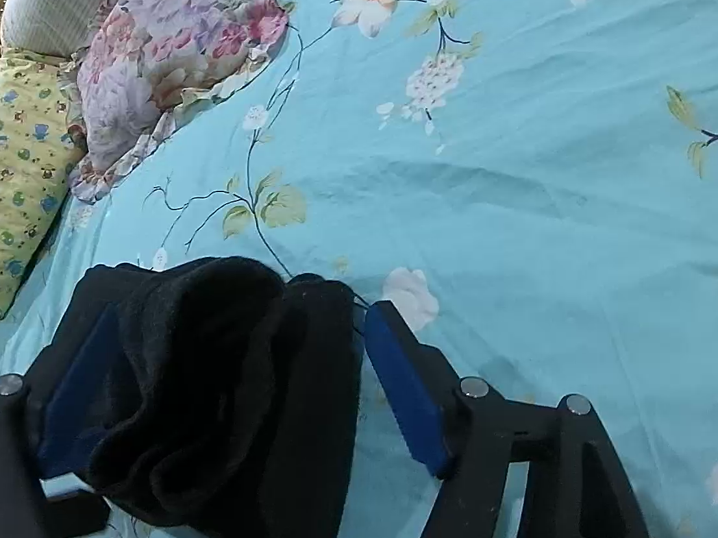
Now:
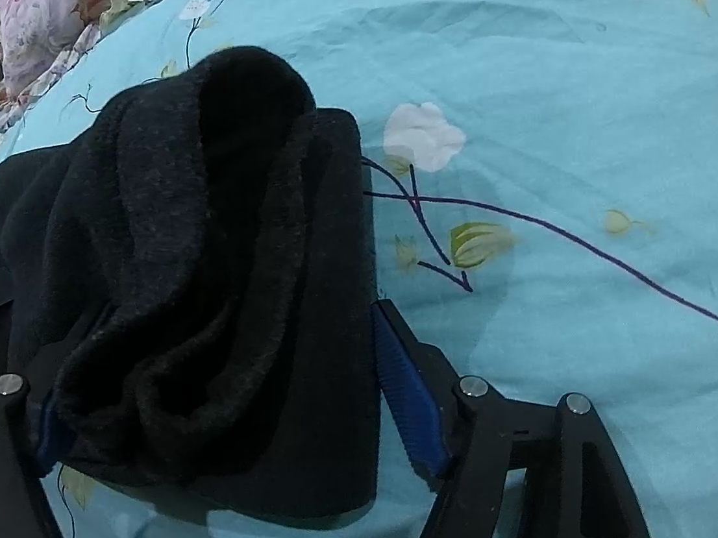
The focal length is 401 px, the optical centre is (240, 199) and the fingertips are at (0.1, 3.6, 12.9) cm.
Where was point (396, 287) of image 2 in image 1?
[373, 414]
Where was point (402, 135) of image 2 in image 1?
[396, 294]
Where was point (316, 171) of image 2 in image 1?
[301, 334]
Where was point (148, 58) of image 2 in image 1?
[217, 167]
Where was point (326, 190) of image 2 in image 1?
[306, 351]
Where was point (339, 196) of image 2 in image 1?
[316, 358]
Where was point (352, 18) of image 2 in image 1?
[377, 166]
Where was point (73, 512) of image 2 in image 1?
out of view
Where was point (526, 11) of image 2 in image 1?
[517, 181]
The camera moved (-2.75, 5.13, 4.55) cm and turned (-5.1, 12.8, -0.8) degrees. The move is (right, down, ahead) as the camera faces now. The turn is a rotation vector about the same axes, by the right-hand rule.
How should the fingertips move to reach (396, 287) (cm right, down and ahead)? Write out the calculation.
Same point in image 1: (373, 414)
Lens distortion: too large to triangulate
Estimated depth ~ 11.2 cm
Right of the camera ~ 4.7 cm
Down from the camera ~ 2.6 cm
From the fingertips = (right, down, depth) - fingertips = (4.7, 2.6, 11.2) - (0.1, 3.6, 12.9) = (4.6, -1.0, -1.7) cm
Between the fingers? maybe
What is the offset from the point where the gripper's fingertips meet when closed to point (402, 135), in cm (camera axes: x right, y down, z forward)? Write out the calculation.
Same point in image 1: (396, 294)
Lens distortion: too large to triangulate
Estimated depth ~ 13.3 cm
Right of the camera ~ 5.8 cm
Down from the camera ~ -2.3 cm
From the fingertips = (right, down, depth) - fingertips = (5.8, -2.3, 13.3) - (0.1, 3.6, 12.9) = (5.7, -5.9, 0.4) cm
Between the fingers? no
